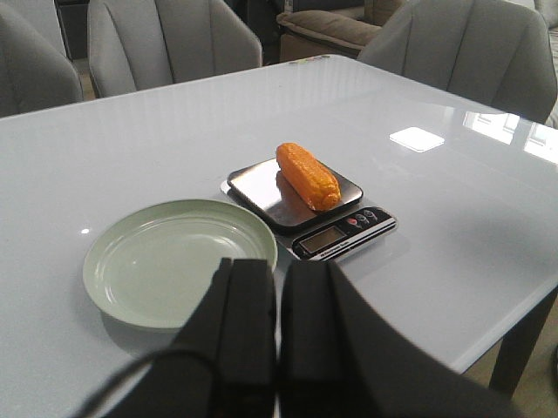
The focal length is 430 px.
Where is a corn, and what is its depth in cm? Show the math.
Pixel: (315, 183)
Opposite edges: (293, 187), (321, 163)
Span in pixels = √((321 - 293)² + (187 - 163)²) = 37 px
Real span ≈ 4.5 cm
Distance from the camera = focal length × real span / span in pixels = 430 × 4.5 / 37 = 52.3 cm
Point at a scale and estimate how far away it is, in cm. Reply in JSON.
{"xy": [312, 235], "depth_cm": 49.0}
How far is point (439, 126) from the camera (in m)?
0.808
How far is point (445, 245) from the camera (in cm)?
52.3
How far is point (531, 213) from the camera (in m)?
0.582
